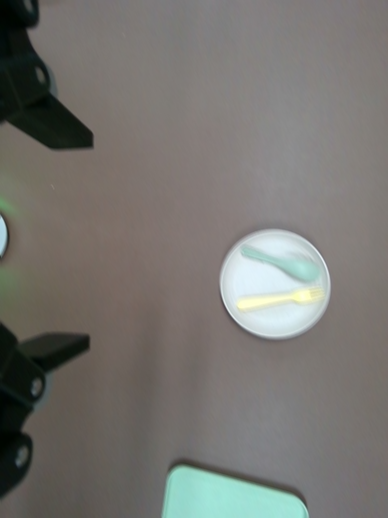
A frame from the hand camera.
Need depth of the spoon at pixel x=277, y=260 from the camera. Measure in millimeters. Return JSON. {"result_mm": 595}
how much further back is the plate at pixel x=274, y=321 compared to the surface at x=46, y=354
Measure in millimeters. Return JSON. {"result_mm": 481}
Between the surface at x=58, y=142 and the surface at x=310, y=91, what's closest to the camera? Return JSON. {"result": "surface at x=58, y=142"}
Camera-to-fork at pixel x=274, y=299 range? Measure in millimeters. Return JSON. {"result_mm": 592}
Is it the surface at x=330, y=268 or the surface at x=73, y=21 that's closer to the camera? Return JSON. {"result": "surface at x=330, y=268"}
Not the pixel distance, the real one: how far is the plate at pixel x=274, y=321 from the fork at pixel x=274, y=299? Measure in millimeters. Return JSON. {"result_mm": 41}
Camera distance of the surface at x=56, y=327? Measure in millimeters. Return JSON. {"result_mm": 677}
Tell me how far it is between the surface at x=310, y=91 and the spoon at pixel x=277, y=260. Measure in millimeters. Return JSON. {"result_mm": 341}
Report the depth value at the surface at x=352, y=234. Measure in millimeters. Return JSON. {"result_mm": 585}
